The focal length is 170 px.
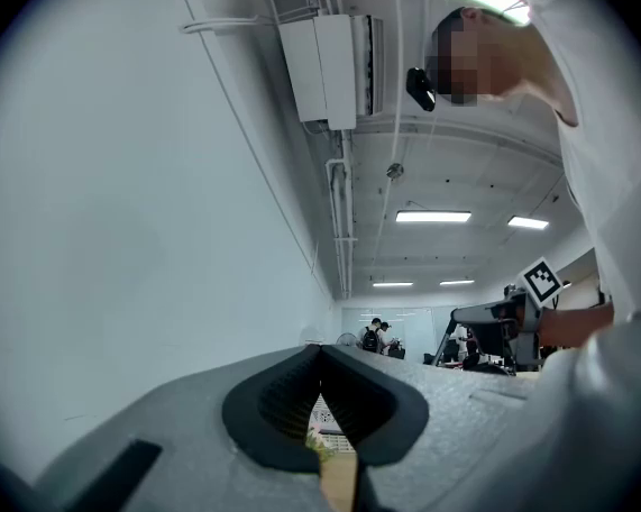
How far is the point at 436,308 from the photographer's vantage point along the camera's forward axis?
4.867 meters

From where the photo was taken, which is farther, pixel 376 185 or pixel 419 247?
pixel 419 247

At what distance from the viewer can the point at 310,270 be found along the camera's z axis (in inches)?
96.44

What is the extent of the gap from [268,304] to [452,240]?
16.490 ft

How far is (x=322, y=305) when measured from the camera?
3.489 meters

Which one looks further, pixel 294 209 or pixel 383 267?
pixel 383 267

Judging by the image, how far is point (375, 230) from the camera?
4.038 meters

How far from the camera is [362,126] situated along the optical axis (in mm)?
1779

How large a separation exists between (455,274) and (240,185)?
6.871m

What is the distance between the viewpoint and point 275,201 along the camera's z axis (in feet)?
4.239

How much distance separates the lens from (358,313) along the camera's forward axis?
5.192 m

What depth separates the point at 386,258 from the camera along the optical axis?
17.054ft

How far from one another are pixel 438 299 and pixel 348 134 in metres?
5.725

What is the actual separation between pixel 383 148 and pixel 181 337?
2947mm

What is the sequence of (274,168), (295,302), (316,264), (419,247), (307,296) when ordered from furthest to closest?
(419,247), (316,264), (307,296), (295,302), (274,168)

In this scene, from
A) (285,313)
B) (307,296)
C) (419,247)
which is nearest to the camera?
(285,313)

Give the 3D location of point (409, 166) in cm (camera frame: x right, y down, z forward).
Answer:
(144.3, -146.8, 242.6)

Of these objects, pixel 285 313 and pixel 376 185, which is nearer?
pixel 285 313

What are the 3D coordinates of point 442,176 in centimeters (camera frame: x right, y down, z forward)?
(214.6, -141.1, 247.5)

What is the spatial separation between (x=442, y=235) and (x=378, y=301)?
278.5 centimetres

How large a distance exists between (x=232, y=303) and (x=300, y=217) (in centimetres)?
149.1

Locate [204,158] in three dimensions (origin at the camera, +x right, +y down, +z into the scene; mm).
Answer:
(-476, -408, 570)

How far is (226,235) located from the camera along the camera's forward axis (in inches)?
29.21
